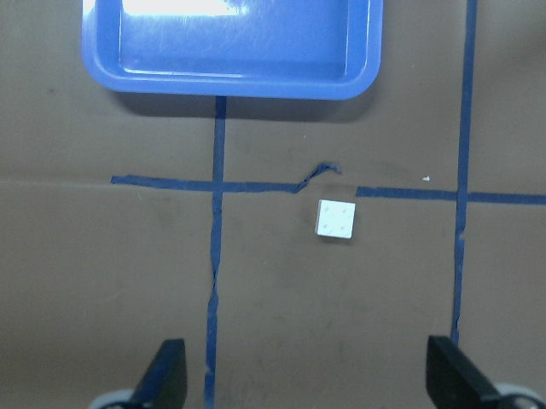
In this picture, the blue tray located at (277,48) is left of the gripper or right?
The blue tray lies to the gripper's left.

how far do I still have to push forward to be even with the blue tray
For the fingertips to be even with the blue tray, the arm must advance 234 mm.

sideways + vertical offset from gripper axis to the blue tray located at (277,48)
In the gripper's own frame, pointing the fingers straight at the blue tray located at (277,48) calls for a shift of 10 mm to the left and 186 mm up.

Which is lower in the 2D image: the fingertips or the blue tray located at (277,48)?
In the 2D image, the fingertips appear lower than the blue tray located at (277,48).

